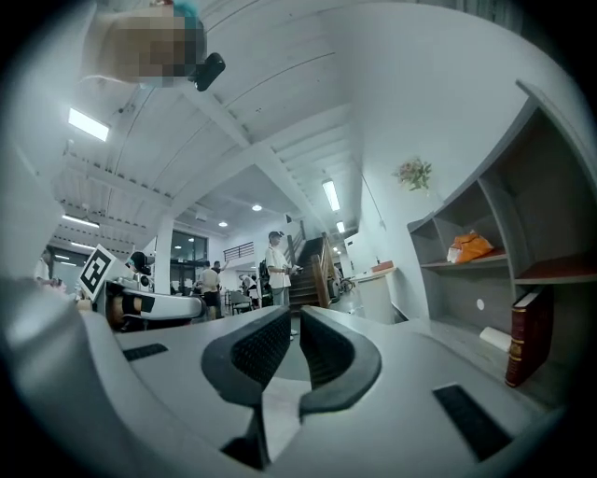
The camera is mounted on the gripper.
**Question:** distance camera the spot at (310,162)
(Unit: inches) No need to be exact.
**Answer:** 87 in

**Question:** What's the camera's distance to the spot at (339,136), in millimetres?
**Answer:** 1770 mm

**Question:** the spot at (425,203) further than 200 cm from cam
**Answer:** No

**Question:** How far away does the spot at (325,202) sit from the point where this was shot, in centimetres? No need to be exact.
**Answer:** 358 cm

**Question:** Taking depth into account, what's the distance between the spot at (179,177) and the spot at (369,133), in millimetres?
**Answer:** 2742 mm

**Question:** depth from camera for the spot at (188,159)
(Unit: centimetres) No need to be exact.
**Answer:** 158 cm

